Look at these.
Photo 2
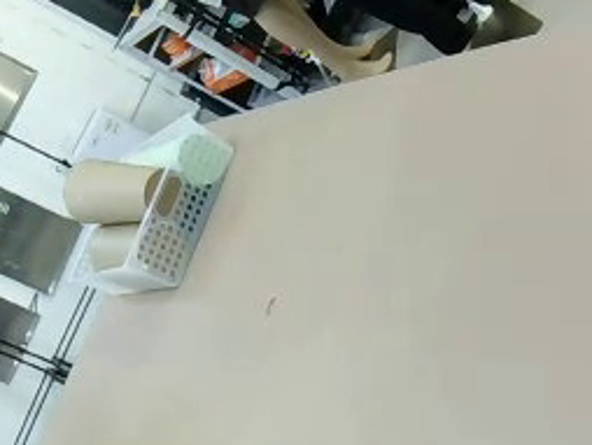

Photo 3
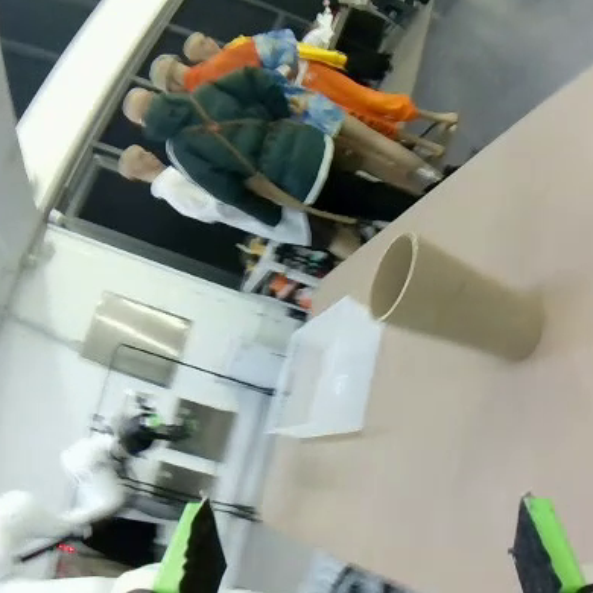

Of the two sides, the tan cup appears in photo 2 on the left.
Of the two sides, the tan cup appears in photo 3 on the right.
